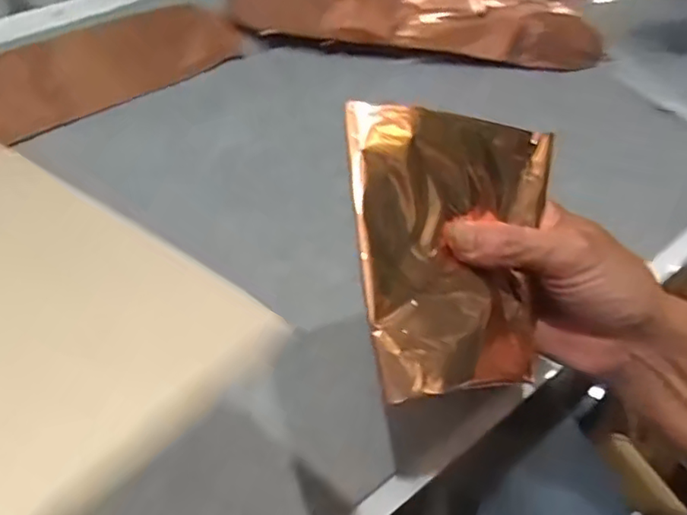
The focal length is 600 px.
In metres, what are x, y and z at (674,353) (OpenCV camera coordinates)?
(0.173, 0.050, 0.312)

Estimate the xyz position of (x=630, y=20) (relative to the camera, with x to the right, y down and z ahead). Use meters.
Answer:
(0.345, -0.285, 0.720)

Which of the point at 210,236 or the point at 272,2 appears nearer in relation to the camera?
the point at 210,236

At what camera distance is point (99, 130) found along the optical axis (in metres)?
0.50

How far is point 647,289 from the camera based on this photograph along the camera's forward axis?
30.2cm

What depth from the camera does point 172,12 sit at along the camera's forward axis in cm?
54.7

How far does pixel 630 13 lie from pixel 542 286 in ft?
1.84

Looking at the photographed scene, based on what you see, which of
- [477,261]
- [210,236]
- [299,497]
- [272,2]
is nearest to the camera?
[477,261]

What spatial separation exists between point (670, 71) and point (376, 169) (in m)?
0.54

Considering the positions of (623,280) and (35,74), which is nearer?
(623,280)

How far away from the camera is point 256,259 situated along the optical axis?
41.1 centimetres

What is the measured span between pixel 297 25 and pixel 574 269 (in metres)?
0.52

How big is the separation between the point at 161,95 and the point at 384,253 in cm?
30.8

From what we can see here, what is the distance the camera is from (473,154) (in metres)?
0.29

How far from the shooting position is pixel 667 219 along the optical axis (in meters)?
0.73

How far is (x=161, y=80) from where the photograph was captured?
600 mm

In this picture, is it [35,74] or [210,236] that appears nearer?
[210,236]

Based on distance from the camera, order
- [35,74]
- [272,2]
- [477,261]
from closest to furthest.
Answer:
[477,261] < [35,74] < [272,2]

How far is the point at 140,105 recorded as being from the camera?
0.49 m

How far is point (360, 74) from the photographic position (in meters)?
0.59

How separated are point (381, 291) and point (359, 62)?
37.9 centimetres

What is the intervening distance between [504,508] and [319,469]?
0.26 m

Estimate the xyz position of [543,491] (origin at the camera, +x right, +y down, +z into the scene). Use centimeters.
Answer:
(17.3, 20.2, 51.7)
